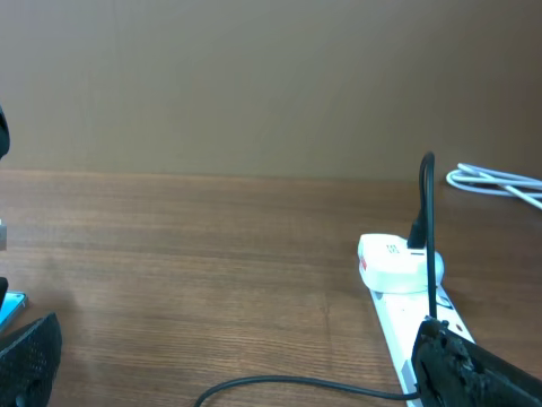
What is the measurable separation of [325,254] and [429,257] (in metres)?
0.128

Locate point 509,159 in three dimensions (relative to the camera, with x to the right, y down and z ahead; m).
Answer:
(0.393, -0.072, 0.639)

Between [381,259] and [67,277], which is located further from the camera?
[67,277]

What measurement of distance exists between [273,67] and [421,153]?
283 mm

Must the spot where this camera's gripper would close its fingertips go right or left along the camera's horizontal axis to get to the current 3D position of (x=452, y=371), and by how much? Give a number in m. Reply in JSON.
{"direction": "right", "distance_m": 0.048}

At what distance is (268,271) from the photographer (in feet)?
1.333

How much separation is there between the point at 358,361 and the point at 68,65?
56.8 cm

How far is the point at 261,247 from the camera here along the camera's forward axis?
44.8 cm

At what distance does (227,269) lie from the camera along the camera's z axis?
40.3 centimetres

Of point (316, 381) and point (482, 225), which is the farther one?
point (482, 225)

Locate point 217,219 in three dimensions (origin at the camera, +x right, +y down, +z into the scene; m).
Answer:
(-0.074, 0.022, 0.498)

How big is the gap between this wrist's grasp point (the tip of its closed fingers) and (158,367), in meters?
0.231

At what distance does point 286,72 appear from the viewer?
1.836 feet

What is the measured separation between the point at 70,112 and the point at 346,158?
1.525 feet

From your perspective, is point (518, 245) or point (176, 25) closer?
point (518, 245)

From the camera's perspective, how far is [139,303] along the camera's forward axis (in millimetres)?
347

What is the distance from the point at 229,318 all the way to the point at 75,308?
0.150m

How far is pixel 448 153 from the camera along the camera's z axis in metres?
0.630

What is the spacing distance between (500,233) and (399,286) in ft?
0.834

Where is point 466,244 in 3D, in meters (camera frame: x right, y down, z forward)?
(0.243, 0.051, 0.478)

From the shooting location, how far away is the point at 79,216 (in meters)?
0.487

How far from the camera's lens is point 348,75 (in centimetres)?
56.4

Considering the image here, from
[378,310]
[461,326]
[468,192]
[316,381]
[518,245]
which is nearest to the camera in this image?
[316,381]

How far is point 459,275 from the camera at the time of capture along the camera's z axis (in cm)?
42.0

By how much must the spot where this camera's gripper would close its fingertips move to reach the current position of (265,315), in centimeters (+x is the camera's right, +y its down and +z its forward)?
(0.3, 7.1, 25.2)

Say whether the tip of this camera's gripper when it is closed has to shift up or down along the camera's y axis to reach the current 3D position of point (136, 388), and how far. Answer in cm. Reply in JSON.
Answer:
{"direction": "down", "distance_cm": 10.6}

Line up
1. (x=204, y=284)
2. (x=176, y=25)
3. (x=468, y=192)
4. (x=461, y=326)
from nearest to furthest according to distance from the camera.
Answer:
1. (x=461, y=326)
2. (x=204, y=284)
3. (x=176, y=25)
4. (x=468, y=192)
